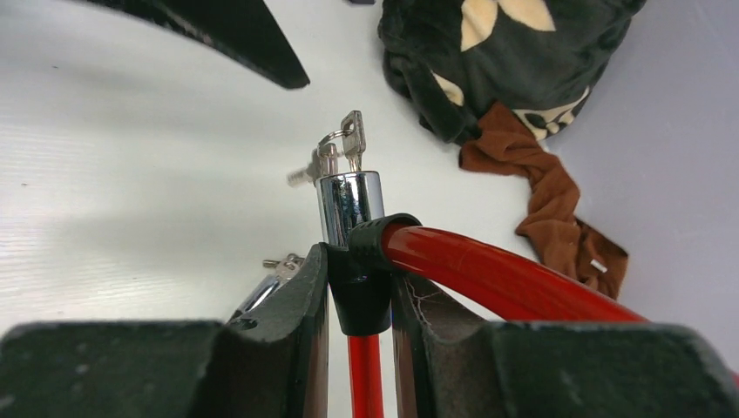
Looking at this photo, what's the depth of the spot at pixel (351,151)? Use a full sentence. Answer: The spot at pixel (351,151) has a depth from the camera of 0.155 meters.
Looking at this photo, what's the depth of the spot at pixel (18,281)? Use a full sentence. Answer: The spot at pixel (18,281) has a depth from the camera of 0.255 meters.
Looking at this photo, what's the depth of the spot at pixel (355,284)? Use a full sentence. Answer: The spot at pixel (355,284) has a depth from the camera of 0.124 meters.
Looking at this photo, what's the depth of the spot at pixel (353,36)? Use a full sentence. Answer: The spot at pixel (353,36) has a depth from the camera of 0.501 meters.
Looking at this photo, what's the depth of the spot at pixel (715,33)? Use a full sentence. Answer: The spot at pixel (715,33) has a depth from the camera of 0.469 meters.
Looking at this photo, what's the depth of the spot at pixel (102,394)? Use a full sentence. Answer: The spot at pixel (102,394) has a depth from the camera of 0.031 meters.
